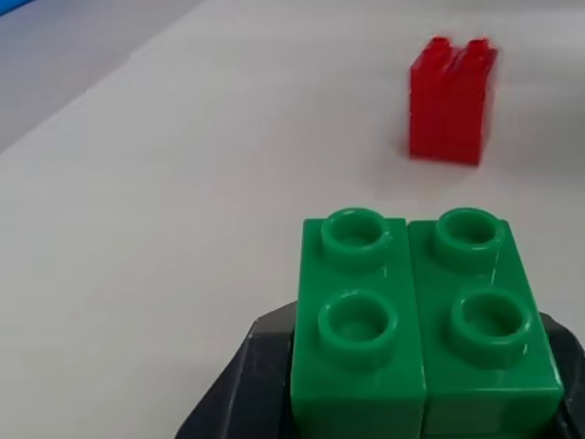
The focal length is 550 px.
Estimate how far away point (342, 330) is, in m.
0.070
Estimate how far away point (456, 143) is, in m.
0.219
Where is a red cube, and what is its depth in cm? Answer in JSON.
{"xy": [450, 79], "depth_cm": 20.6}
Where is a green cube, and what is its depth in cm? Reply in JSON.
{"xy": [358, 395], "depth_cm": 6.3}
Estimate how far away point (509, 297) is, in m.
0.068
